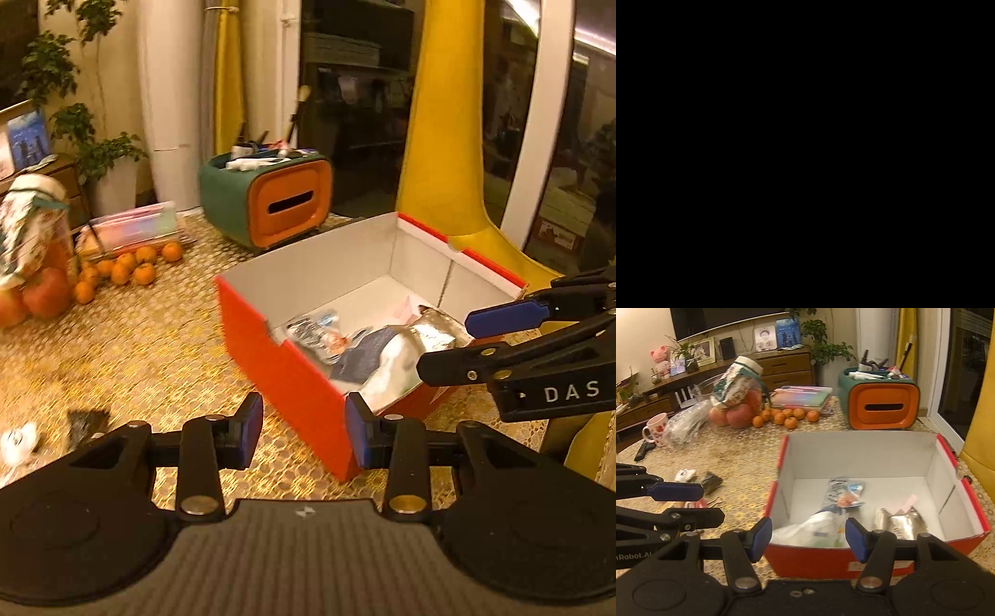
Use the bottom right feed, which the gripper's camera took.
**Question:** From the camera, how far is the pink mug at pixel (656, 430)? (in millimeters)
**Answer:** The depth is 575 mm.

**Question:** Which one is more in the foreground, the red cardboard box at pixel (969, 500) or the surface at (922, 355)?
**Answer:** The red cardboard box at pixel (969, 500) is closer to the camera.

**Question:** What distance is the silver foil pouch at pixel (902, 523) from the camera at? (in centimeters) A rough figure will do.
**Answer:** About 27 cm from the camera.

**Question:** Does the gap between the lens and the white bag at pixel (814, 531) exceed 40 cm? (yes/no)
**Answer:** No.

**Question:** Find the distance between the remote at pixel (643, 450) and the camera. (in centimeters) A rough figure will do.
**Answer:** Depth: 59 cm.

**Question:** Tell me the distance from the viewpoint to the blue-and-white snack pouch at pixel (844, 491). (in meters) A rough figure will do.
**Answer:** 0.36 m or so.

